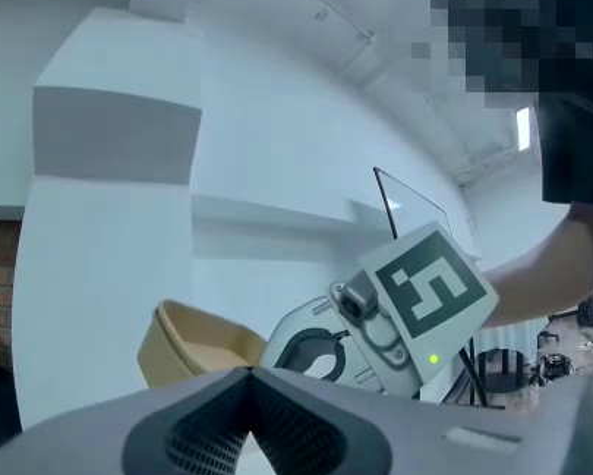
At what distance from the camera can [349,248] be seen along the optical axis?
1.224m

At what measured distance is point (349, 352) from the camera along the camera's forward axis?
15.5 cm

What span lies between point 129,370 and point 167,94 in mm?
642

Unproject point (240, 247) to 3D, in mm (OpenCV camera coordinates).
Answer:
(-207, 35, 811)

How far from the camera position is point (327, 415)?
0.065 m

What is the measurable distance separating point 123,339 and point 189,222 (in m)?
0.329

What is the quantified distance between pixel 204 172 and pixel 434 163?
3466 mm

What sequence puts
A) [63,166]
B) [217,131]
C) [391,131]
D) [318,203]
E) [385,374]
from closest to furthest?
[385,374], [63,166], [217,131], [318,203], [391,131]

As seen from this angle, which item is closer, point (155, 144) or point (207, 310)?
point (155, 144)

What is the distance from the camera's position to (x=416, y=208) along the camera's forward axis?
1286mm

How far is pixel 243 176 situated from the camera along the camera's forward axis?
735 millimetres

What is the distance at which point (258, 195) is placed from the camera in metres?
0.746

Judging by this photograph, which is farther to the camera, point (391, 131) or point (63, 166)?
point (391, 131)

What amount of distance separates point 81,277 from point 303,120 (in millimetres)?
1181

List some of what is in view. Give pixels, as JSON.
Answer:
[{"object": "container", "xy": [183, 342]}]

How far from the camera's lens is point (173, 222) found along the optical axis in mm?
501

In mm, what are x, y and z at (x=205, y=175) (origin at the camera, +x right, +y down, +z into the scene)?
(-274, -199, 639)

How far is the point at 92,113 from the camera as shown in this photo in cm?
33.4
